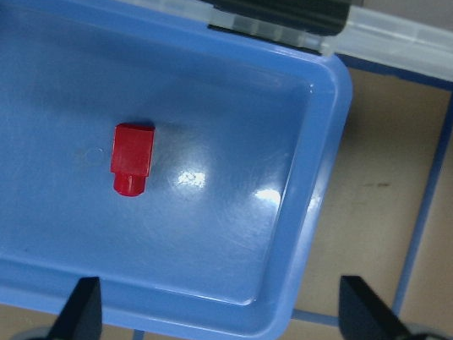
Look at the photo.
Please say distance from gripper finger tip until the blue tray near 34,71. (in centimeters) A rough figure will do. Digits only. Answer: 25
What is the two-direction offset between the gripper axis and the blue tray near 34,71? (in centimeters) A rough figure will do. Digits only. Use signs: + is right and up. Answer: [-14, 10]
